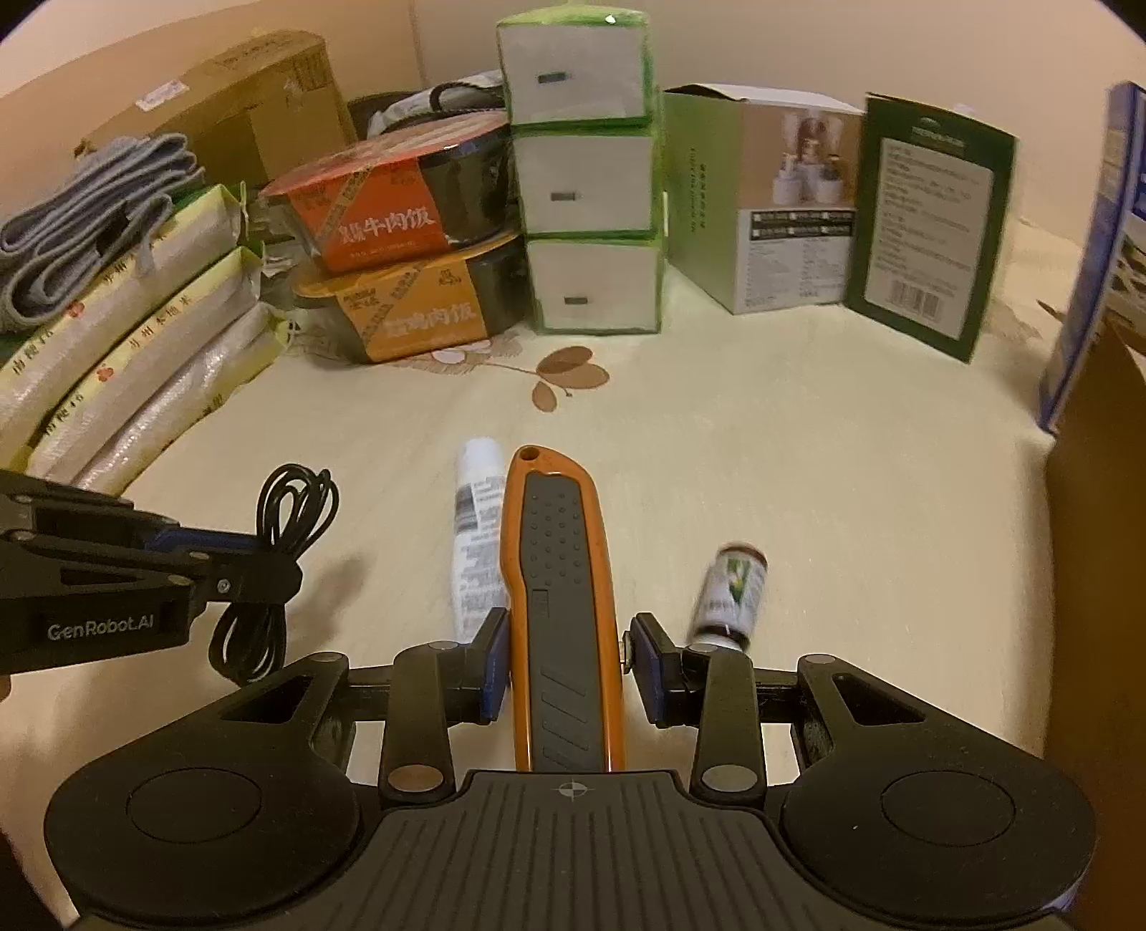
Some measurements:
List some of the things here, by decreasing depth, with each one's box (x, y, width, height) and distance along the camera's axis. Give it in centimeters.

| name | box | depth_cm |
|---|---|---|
| dark green box | [844, 95, 172, 267] | 28.9 |
| white tube | [451, 437, 57, 205] | 23.7 |

